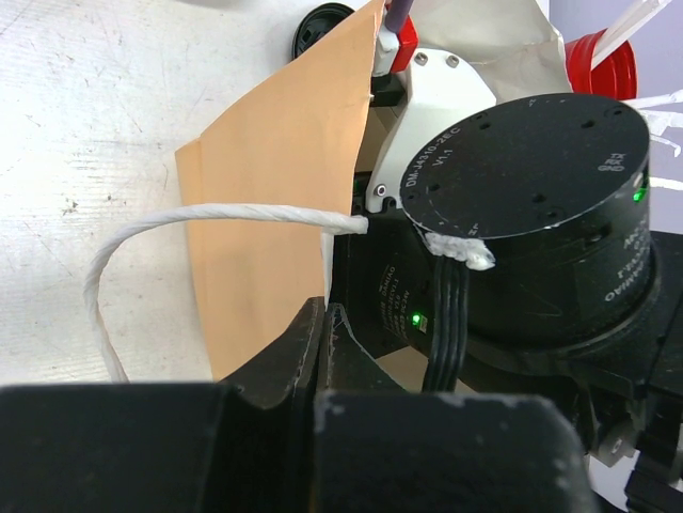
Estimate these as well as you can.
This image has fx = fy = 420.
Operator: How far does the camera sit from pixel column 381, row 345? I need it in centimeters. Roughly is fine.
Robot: I'd estimate 22 centimeters.
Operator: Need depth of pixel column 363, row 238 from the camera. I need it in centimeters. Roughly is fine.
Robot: About 20 centimeters from the camera.
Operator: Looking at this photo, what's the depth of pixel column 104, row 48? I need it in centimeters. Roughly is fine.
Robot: 31 centimeters from the camera.
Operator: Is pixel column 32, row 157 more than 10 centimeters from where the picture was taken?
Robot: yes
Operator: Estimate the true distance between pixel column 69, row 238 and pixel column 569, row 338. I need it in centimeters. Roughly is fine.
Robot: Around 33 centimeters, point to point.
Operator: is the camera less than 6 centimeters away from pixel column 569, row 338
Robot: no
